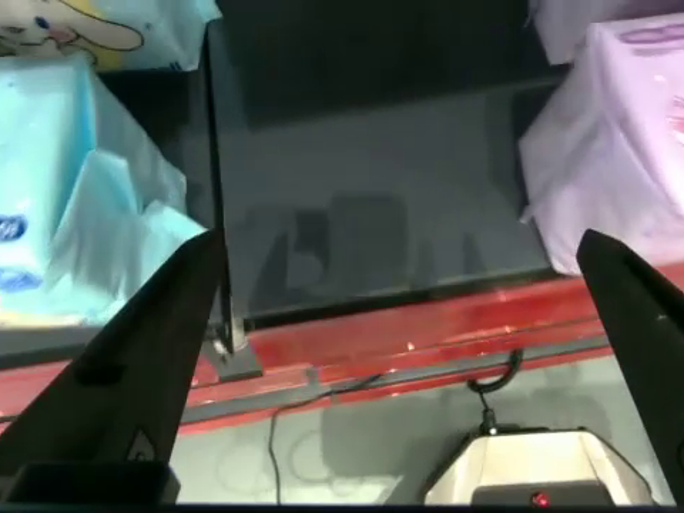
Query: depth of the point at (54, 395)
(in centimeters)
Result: 7.7 cm
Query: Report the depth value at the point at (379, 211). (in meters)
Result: 0.279 m
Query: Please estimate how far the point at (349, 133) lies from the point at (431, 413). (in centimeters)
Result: 89.1 cm
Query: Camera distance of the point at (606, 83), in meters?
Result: 0.186 m
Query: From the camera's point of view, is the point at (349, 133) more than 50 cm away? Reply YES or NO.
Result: NO
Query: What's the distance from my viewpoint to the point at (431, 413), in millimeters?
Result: 1049 mm
